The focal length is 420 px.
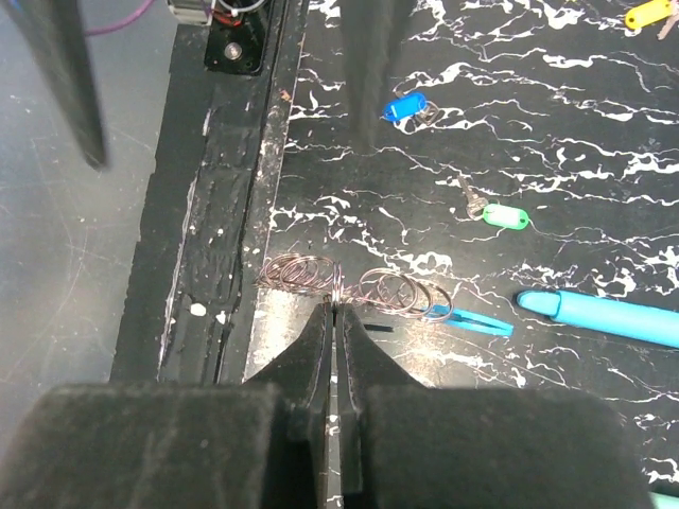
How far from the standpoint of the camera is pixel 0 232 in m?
0.490

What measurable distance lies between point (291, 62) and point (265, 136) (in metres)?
0.094

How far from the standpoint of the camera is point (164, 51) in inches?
19.63

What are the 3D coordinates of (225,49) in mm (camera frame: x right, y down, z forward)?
(-135, -247, 488)

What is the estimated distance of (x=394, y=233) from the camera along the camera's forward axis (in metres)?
0.454

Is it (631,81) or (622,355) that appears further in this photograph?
(631,81)

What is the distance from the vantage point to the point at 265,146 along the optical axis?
48.2 cm

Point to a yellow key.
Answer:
(647, 13)

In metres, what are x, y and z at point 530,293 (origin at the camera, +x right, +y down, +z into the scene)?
(0.192, 0.035, 0.416)

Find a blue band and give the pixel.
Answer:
(472, 318)

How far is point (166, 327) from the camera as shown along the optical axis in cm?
46.1

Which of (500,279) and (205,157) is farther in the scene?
(205,157)

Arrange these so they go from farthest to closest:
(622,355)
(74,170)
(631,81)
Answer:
(74,170) → (631,81) → (622,355)

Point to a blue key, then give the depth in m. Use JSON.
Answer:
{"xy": [404, 107], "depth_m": 0.464}

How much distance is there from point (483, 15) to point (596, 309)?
34.7 centimetres

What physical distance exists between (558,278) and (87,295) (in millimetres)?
522

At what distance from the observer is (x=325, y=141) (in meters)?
0.471

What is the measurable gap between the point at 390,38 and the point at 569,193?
0.389 m

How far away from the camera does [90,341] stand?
1.532 feet

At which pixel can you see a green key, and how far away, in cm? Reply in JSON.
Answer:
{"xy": [504, 216], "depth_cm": 44.2}

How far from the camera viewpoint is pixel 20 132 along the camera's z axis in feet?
1.648
